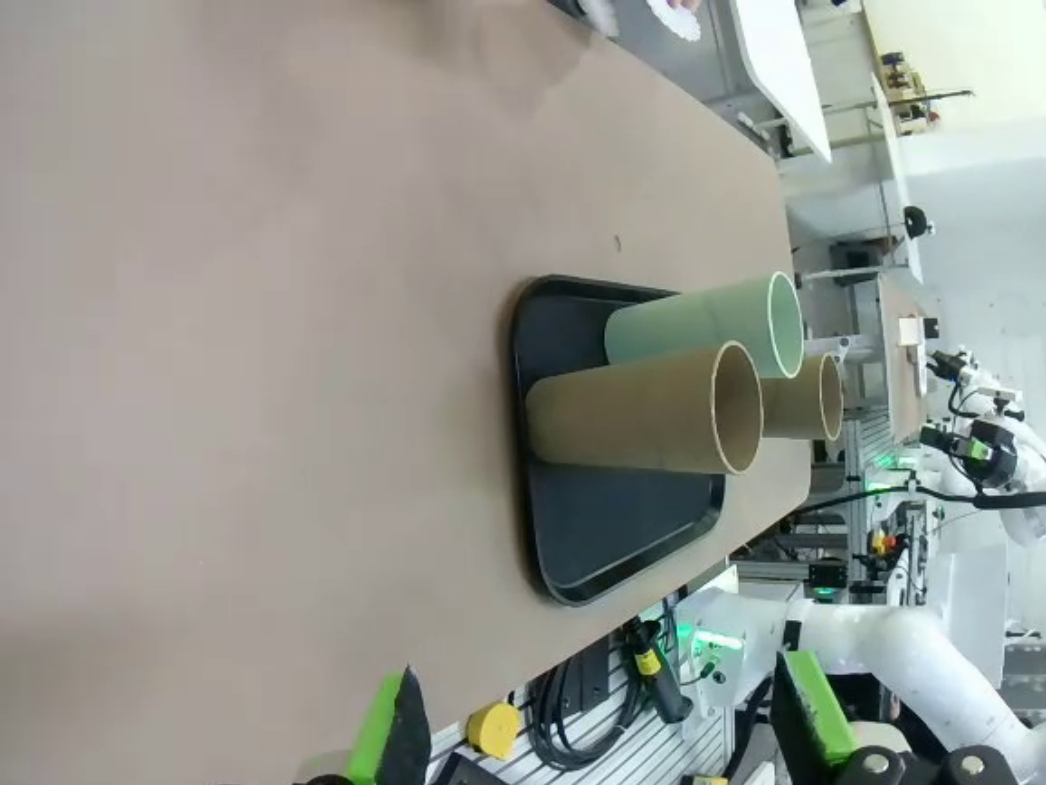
Toward the tray near x=598, y=523, the pale mint-green tumbler must move in the image in this vertical direction: down.
The direction the tan cup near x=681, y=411 must move sideways to be horizontally centred in the image is left.
